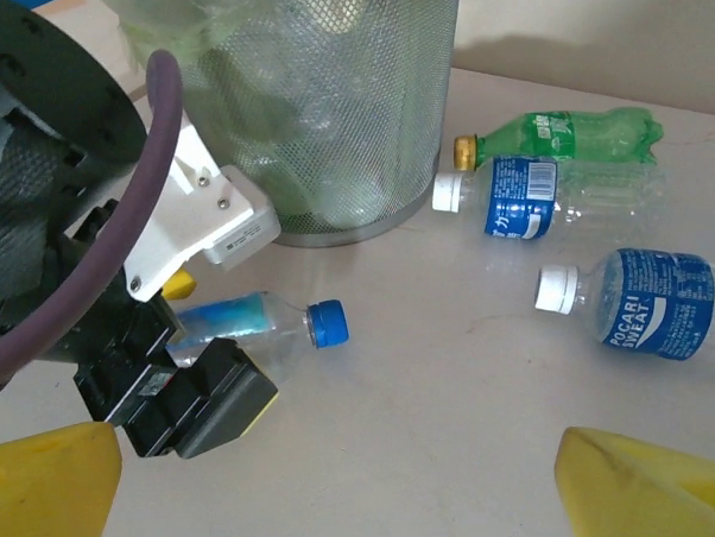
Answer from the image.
- If you tore the picture into two strips with a vertical tear separating the Pocari Sweat bottle near <650, 295> from the blue-labelled bottle near <525, 196>, which strip would the Pocari Sweat bottle near <650, 295> be on, the left or right strip?
- Right.
- Should someone push the green bottle near <573, 132> rightward, as the camera sees it, to bring it within the gripper's reach?
- No.
- With pixel x growing to the right, is the x of the blue-labelled bottle near <525, 196> minus the x of the Pocari Sweat bottle near <650, 295> positive or negative?
- Negative.
- To push the green bottle near <573, 132> off the nearer of the photo's left and right edges, which side of it do I poke, right or left?
- Left.
